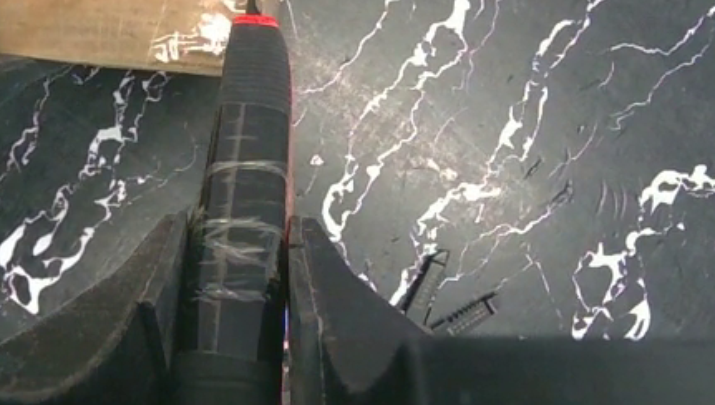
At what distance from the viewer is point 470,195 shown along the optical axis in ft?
1.354

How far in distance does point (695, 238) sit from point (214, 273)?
370 mm

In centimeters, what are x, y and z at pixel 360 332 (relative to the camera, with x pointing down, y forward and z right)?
(1.5, 8.7, 0.0)

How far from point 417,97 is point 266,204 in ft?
0.938

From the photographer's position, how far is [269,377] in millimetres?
115

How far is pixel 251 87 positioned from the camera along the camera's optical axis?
0.155 metres

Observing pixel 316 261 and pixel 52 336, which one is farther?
pixel 316 261

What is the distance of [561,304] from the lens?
419mm

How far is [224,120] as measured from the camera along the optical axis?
148 mm

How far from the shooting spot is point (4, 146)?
1.266ft

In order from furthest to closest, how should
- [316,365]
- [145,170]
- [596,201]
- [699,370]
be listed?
[596,201] > [145,170] > [316,365] > [699,370]

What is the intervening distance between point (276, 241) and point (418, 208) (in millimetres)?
285

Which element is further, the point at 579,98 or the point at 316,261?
the point at 579,98

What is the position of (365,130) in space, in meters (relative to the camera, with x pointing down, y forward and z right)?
(-0.041, 0.406, 0.004)

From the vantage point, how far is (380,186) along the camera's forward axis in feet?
1.337

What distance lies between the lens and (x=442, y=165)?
41.1 centimetres

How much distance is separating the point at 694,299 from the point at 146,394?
40.6 centimetres

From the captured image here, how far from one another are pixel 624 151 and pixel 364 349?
0.374m

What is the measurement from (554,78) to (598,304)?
0.420ft

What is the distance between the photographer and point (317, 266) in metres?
0.112

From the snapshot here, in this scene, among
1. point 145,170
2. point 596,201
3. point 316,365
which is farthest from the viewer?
point 596,201

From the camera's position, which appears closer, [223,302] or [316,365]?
[316,365]

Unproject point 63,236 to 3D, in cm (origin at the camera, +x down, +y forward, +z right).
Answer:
(1.9, 39.1, -16.5)
